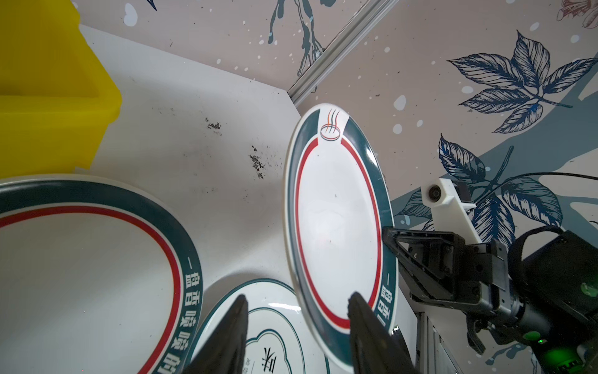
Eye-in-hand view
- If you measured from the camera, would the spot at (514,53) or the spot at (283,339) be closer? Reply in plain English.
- Closer: the spot at (283,339)
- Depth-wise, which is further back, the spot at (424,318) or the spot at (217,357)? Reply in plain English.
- The spot at (424,318), I'd say.
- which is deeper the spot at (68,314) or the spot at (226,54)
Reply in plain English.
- Looks like the spot at (226,54).
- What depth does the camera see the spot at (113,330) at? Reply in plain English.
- Looks like 16.2 centimeters.
